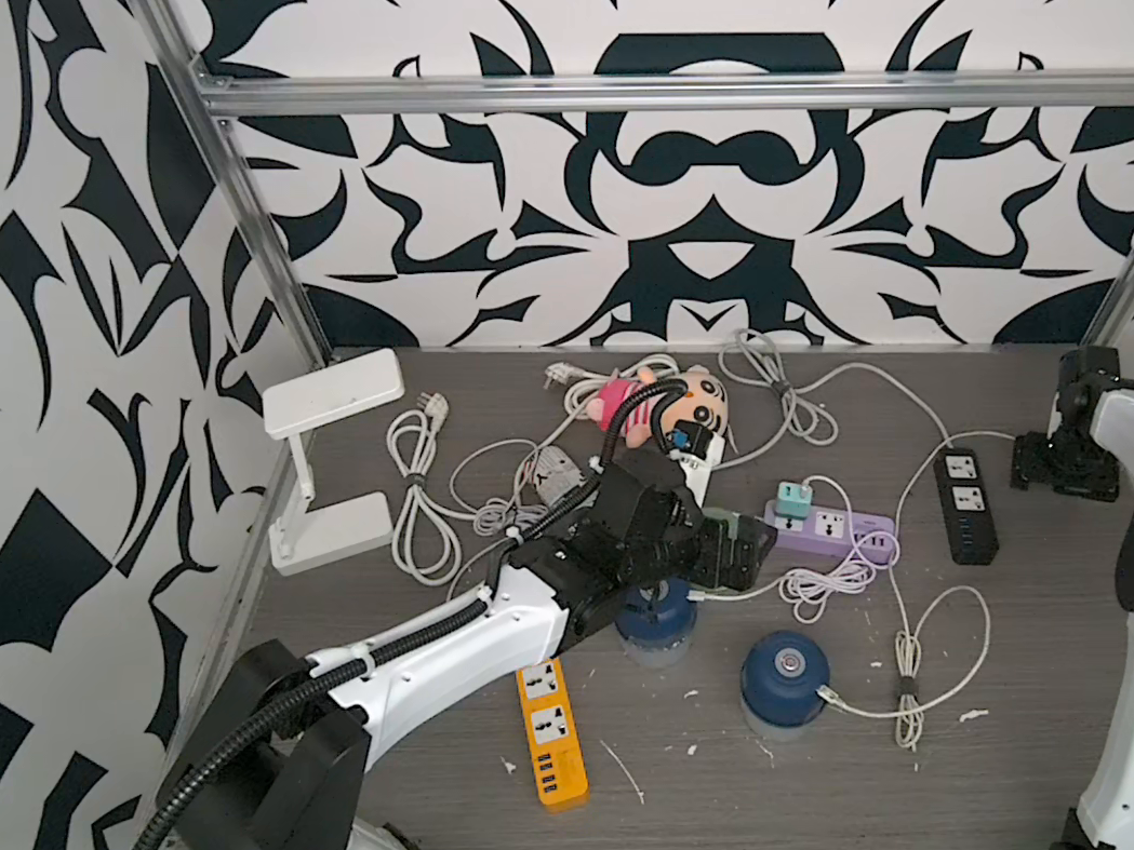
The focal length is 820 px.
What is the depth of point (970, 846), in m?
0.81
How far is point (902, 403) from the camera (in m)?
1.16
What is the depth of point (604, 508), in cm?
64.5
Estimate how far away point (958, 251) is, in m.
1.14
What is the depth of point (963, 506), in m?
1.02
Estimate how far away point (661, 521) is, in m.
0.66
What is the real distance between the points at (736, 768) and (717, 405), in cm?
43.8
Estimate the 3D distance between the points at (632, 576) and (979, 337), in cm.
82.0
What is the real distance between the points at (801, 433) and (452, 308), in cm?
53.7
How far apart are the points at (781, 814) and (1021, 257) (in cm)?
80.5
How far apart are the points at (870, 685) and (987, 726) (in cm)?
12.7
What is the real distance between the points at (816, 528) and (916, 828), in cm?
34.0
